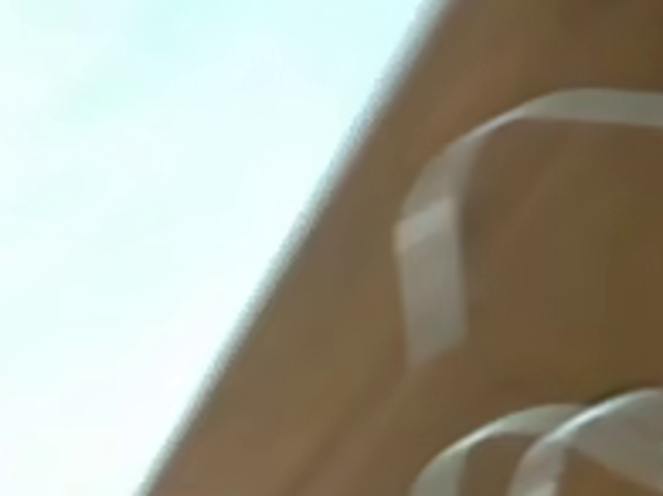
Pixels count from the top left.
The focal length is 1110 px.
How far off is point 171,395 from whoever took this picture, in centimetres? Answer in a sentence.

Point 171,395 sits 60.7 cm from the camera.

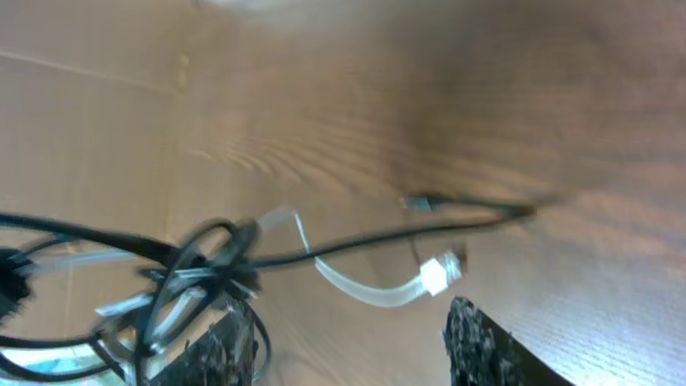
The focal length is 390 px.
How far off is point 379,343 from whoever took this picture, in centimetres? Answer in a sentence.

Point 379,343 sits 32.7 cm from the camera.

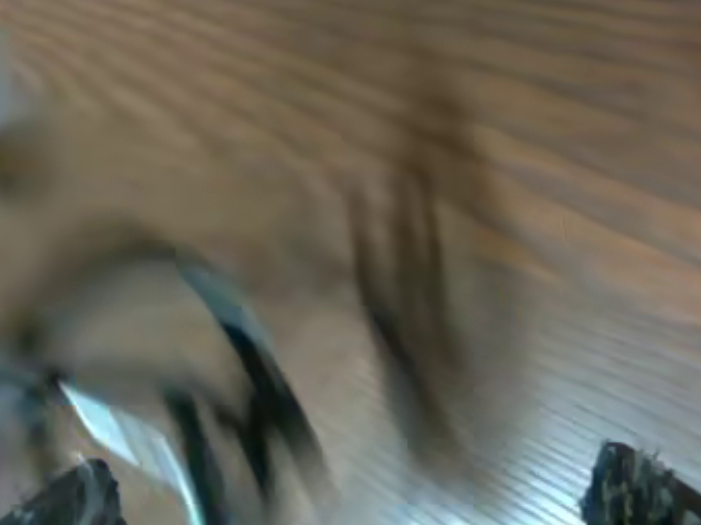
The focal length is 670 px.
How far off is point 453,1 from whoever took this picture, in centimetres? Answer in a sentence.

Point 453,1 sits 24.7 cm from the camera.

